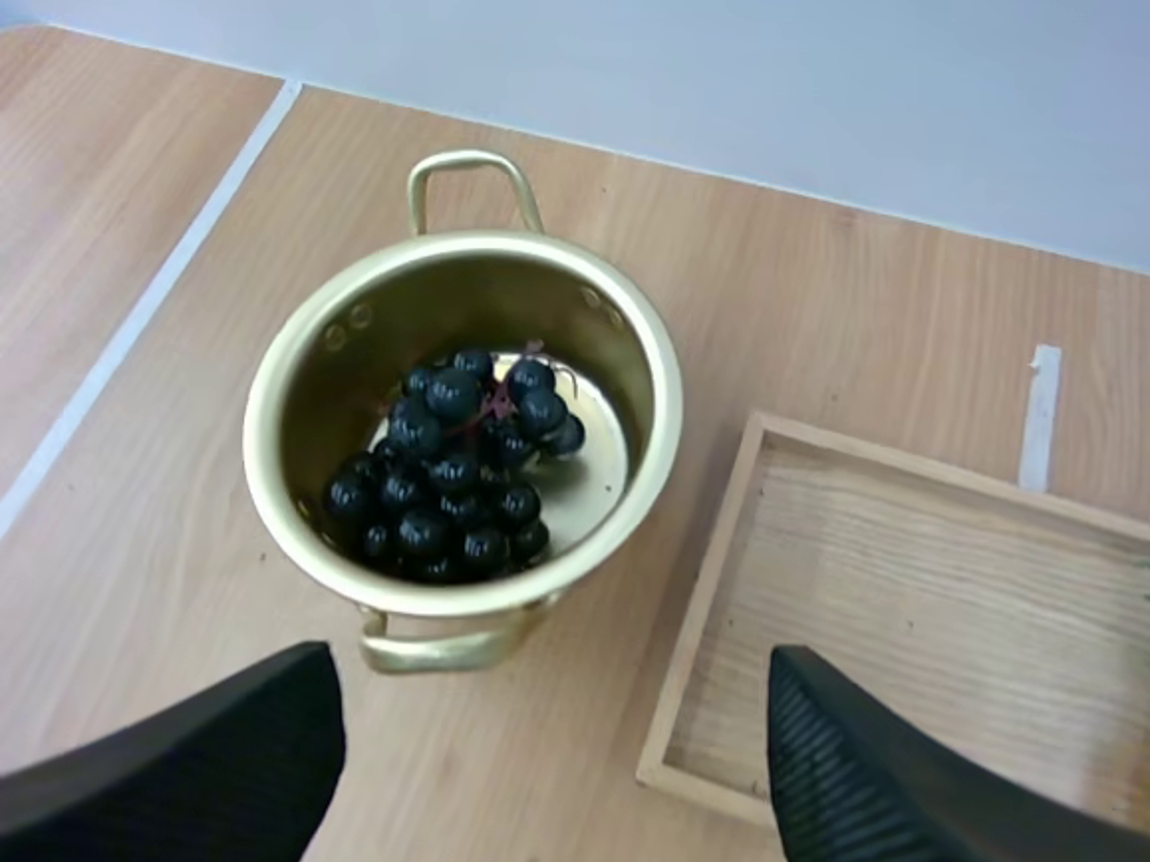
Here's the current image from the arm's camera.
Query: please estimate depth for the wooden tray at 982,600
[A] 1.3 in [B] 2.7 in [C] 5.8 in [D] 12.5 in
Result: D
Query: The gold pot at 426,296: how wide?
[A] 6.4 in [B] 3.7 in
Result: A
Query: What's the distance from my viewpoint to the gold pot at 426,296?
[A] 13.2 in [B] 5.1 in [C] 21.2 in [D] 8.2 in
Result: A
